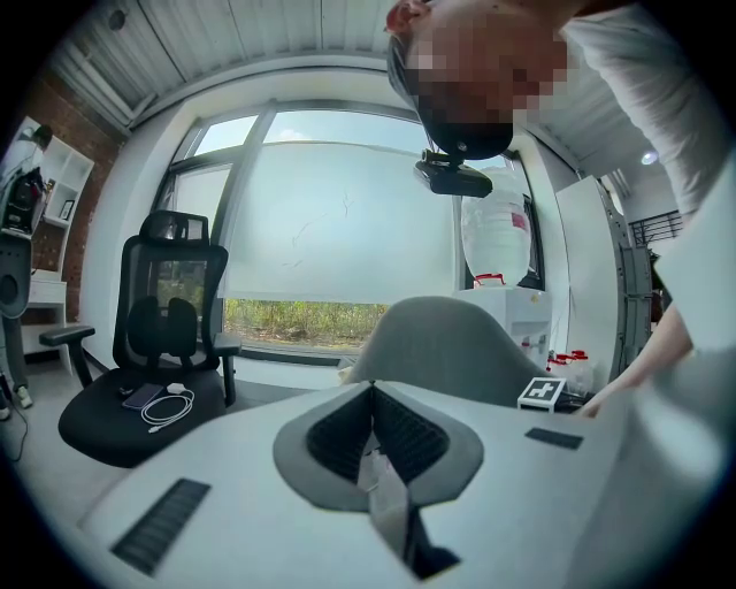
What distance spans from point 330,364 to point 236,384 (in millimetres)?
531

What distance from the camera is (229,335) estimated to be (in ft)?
1.513

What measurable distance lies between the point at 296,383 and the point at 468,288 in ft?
4.000

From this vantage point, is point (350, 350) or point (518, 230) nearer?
point (518, 230)

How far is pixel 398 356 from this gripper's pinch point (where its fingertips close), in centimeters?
19.4

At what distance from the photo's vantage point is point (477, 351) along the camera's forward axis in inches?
11.97

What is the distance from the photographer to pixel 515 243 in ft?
1.579

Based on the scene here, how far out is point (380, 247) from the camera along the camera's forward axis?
1.090 m

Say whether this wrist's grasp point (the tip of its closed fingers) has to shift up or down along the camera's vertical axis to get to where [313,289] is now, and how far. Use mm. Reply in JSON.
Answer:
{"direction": "up", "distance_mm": 88}

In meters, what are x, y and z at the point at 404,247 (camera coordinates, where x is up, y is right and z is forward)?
(0.312, 0.235, 1.109)

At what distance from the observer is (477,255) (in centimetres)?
56.3

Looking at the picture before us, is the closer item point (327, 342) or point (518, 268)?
point (518, 268)

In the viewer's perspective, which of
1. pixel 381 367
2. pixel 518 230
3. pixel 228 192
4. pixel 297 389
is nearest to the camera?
pixel 381 367

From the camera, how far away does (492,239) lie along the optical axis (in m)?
0.515

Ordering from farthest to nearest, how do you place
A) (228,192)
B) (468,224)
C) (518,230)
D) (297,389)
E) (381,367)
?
(228,192), (297,389), (468,224), (518,230), (381,367)

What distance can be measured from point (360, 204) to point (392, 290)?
0.618 metres

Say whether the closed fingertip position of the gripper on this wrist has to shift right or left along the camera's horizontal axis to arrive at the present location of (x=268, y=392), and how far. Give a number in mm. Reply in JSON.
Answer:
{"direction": "left", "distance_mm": 479}

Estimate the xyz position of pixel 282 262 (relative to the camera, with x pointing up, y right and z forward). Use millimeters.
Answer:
(202, -543, 1013)

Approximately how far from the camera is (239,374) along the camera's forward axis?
737 mm

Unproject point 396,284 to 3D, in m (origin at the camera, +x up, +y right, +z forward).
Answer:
(0.065, 0.176, 1.097)

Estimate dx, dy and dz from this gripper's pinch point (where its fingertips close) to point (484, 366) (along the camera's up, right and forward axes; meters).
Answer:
(-0.090, 0.224, 0.184)

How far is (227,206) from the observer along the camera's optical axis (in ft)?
2.937

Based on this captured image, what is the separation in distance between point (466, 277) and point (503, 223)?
2.237 feet

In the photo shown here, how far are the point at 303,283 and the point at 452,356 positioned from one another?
0.937 metres

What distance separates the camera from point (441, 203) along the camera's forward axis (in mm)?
1154

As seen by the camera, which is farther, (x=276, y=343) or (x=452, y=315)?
(x=276, y=343)

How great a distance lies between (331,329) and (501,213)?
1033mm
